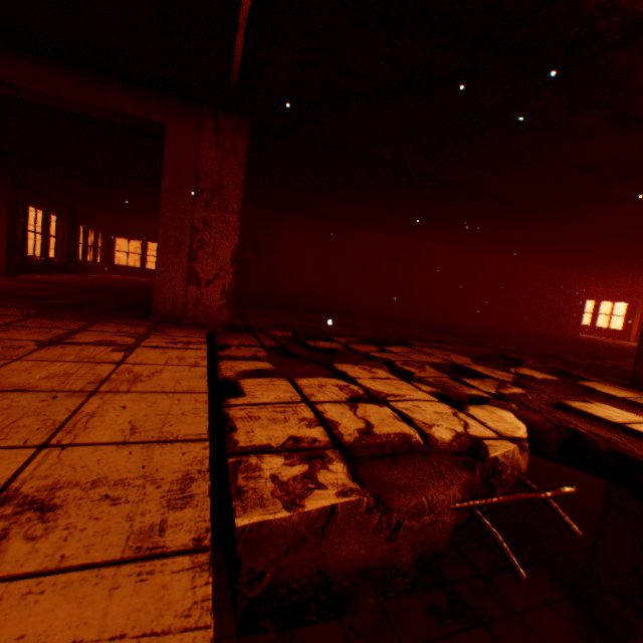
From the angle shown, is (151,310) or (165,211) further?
(151,310)

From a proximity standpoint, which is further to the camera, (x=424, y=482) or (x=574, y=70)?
(x=574, y=70)

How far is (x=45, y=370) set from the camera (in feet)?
6.07

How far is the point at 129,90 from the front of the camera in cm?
361

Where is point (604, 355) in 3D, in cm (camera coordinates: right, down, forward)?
(656, 78, 746)

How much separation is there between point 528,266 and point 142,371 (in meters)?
14.4

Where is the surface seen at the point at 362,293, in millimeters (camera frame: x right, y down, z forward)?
(1325, -900, 10469)

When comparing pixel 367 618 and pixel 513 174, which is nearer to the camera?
pixel 367 618

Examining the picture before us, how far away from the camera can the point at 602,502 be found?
4.03 metres

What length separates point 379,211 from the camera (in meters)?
7.66

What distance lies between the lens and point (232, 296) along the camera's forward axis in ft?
14.1

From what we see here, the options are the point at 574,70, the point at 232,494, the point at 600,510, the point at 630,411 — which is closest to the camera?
the point at 232,494

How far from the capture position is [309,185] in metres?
6.37

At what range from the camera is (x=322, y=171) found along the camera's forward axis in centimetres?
552

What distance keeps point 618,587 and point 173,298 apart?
640cm

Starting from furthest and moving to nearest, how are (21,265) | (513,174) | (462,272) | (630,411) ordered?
(462,272), (21,265), (513,174), (630,411)

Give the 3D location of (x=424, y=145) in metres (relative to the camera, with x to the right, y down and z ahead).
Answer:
(1.37, -2.34, 4.27)

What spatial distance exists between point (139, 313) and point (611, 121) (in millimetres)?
5893

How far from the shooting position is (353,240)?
10.1m

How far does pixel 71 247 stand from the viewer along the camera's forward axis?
465 inches

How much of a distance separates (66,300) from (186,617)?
18.1ft

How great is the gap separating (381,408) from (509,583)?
438 cm

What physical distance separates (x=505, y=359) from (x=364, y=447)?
14.9ft
